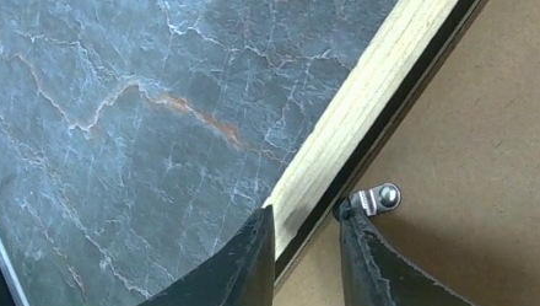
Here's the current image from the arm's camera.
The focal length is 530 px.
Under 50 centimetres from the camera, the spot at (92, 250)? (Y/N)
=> Y
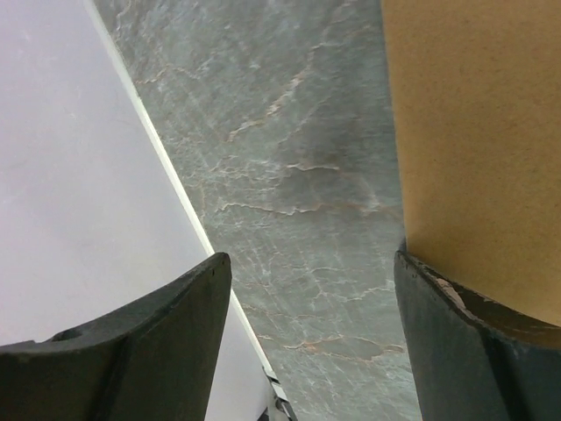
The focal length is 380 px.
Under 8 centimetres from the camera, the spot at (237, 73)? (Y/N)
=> N
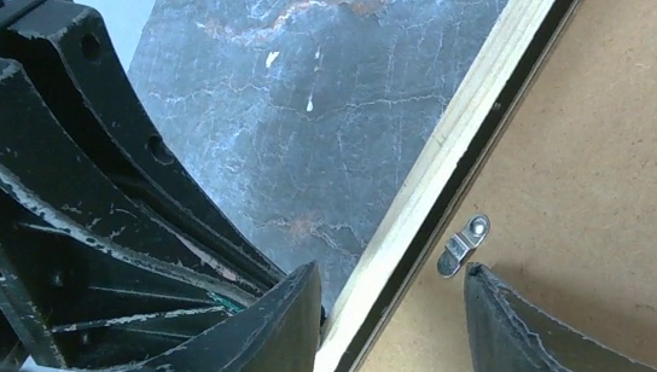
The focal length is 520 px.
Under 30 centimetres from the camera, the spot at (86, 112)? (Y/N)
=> Y
